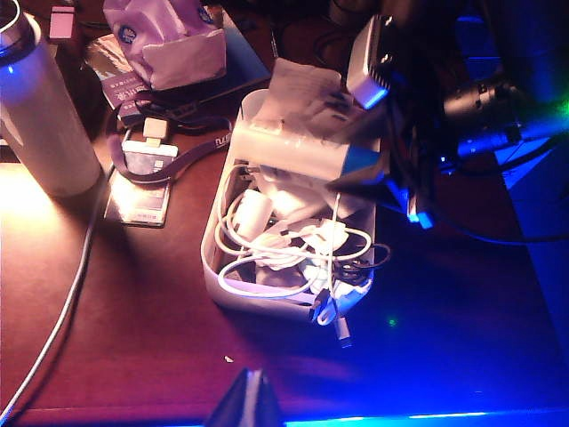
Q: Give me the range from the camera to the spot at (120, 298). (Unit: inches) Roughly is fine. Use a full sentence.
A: Seen from the camera, the spot at (120, 298) lies at a depth of 15 in.
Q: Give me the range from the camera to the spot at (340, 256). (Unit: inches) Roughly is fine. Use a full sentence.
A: Seen from the camera, the spot at (340, 256) lies at a depth of 14 in.
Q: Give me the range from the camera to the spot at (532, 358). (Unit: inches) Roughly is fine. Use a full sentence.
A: Seen from the camera, the spot at (532, 358) lies at a depth of 17 in.
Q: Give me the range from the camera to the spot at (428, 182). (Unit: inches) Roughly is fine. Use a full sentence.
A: Seen from the camera, the spot at (428, 182) lies at a depth of 12 in.
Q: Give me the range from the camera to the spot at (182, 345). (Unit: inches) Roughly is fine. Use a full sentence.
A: Seen from the camera, the spot at (182, 345) lies at a depth of 15 in.
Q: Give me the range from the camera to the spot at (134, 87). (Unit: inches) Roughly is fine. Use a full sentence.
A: Seen from the camera, the spot at (134, 87) lies at a depth of 20 in.
